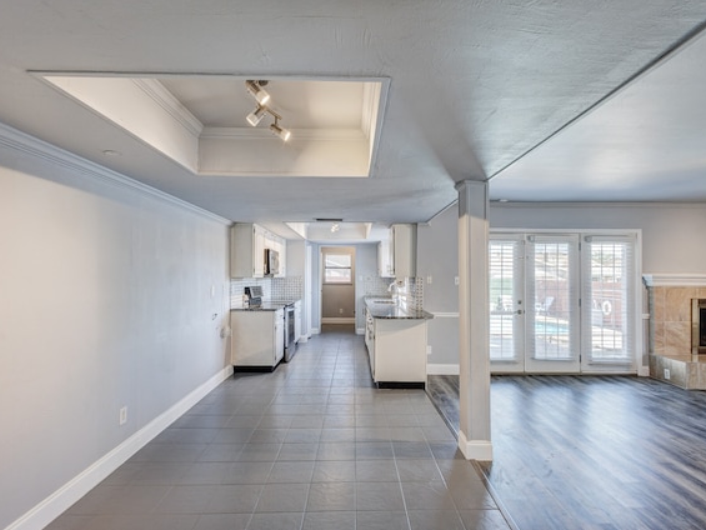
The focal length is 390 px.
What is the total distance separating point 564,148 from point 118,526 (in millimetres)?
4008

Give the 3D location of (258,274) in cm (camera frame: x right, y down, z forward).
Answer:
(-141, 14, 584)

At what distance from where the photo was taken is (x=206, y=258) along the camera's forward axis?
15.7 feet

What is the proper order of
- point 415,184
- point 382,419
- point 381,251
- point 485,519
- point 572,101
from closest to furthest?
1. point 572,101
2. point 485,519
3. point 415,184
4. point 382,419
5. point 381,251

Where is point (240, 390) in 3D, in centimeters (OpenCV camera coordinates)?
(-137, 154, 483)

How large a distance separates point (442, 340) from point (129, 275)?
4.08 metres

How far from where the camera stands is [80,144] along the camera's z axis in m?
2.25

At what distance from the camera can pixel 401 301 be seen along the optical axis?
23.1 feet

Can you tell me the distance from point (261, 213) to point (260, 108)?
99.8 inches

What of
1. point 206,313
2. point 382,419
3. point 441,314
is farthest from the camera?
point 441,314

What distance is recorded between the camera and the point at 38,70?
57.2 inches

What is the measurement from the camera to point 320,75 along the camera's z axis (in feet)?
4.89

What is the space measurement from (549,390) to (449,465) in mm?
2506

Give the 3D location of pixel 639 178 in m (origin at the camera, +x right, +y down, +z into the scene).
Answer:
(3.06, -0.93, 4.10)

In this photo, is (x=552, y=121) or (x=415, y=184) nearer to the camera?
(x=552, y=121)

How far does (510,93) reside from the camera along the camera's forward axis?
1618 millimetres

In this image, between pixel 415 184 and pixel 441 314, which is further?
pixel 441 314

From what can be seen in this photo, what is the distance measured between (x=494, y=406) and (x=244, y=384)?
3.07 meters

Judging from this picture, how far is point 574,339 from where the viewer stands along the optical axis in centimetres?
545

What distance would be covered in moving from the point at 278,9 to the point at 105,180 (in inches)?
91.3

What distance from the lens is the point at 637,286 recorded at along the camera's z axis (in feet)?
17.6

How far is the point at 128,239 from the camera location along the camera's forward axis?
3.10m

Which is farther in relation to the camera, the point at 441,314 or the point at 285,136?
the point at 441,314
